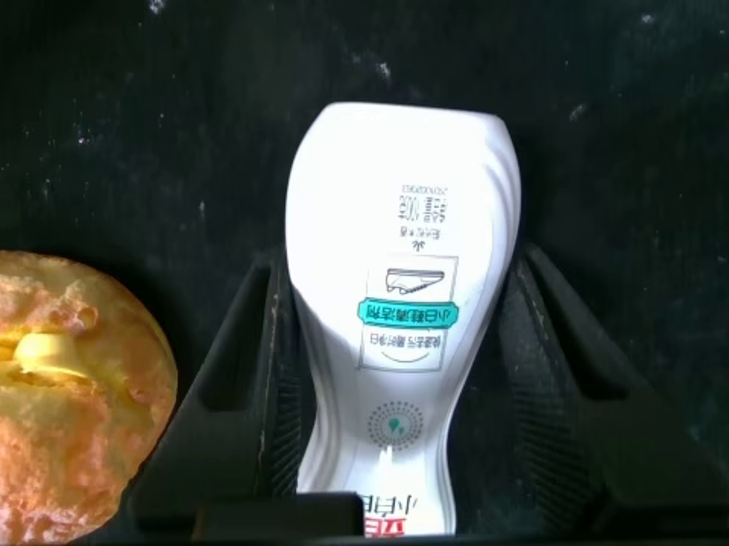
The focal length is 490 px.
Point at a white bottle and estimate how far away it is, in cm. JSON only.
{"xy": [404, 202], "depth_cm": 9.8}
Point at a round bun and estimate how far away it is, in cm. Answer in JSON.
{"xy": [26, 372], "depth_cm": 10.6}
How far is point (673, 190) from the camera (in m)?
0.113
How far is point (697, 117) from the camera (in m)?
0.108
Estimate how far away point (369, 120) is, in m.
0.099
